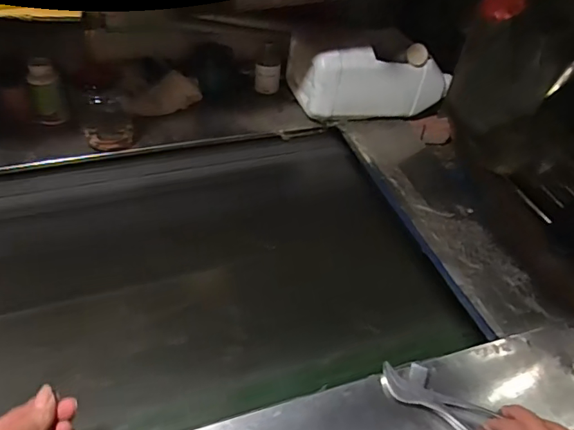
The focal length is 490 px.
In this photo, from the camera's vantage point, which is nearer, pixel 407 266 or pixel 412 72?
pixel 407 266

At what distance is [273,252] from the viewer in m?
0.724

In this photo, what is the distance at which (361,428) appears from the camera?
1.661ft

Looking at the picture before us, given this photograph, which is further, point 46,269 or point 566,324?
point 46,269

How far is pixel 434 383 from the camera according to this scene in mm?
541

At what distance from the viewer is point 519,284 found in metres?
0.664

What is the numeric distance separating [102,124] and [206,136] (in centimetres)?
17.0

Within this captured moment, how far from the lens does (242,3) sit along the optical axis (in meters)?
0.661

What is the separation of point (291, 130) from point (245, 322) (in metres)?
0.385

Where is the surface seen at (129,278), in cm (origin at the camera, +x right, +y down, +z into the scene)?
(-22.7, 9.2, 71.2)

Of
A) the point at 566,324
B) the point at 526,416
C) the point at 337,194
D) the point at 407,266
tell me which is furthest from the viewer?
the point at 337,194

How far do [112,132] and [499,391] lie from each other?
0.664 metres

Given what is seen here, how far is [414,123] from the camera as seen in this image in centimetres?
96.3

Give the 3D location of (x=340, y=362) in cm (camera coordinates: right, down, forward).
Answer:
(6.0, 16.7, 55.7)

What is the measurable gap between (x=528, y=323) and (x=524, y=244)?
0.851 feet

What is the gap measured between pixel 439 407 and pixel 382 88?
0.562 m

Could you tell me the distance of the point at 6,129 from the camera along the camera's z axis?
0.815m

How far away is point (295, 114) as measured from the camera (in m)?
0.911

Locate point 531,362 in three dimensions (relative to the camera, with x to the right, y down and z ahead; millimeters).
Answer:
(287, 172, 579)

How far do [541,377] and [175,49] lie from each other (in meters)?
0.782

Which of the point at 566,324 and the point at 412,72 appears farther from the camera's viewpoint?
the point at 412,72

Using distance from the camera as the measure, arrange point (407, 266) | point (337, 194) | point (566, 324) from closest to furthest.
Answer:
point (566, 324), point (407, 266), point (337, 194)

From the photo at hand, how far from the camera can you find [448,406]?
1.692 feet
